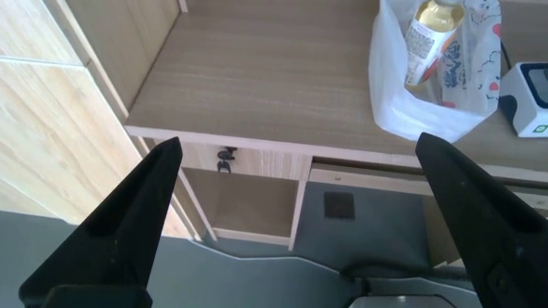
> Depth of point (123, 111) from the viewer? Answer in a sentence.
Point (123, 111) appears at a camera distance of 49.0 centimeters.
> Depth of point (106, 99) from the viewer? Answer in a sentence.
Point (106, 99) appears at a camera distance of 44.9 centimeters.
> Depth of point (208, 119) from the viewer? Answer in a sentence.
Point (208, 119) appears at a camera distance of 48.7 centimeters.
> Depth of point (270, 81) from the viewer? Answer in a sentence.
Point (270, 81) appears at a camera distance of 53.9 centimeters.
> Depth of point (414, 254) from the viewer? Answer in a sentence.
Point (414, 254) appears at a camera distance of 105.5 centimeters.
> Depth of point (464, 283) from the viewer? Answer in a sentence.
Point (464, 283) appears at a camera distance of 100.2 centimeters.
